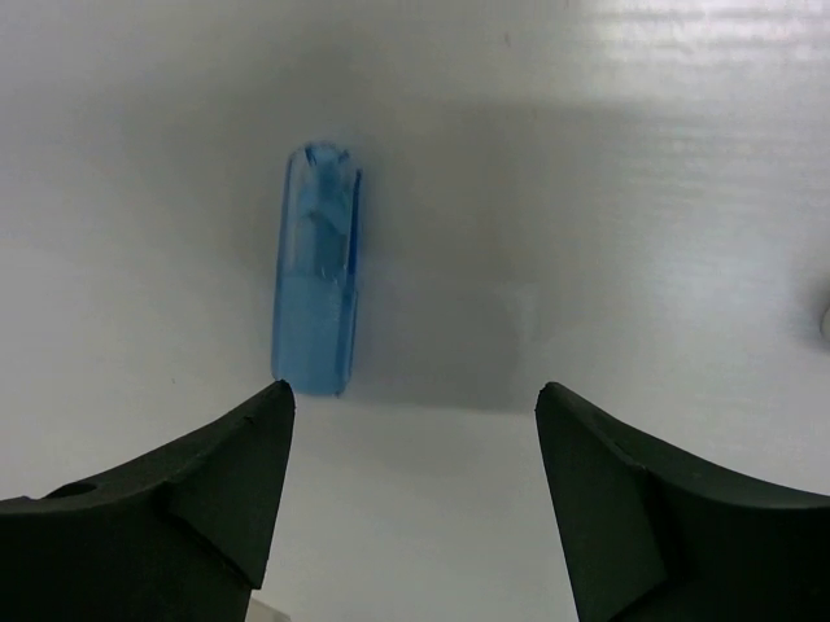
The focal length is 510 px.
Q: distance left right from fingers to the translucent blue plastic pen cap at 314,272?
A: left 29 millimeters
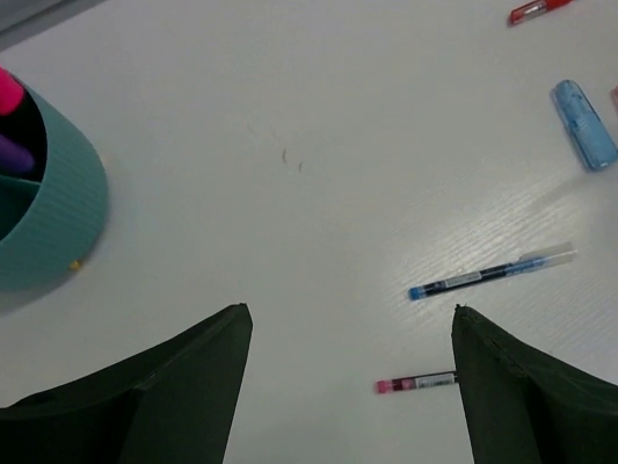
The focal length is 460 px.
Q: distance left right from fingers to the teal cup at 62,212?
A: left 194 millimeters
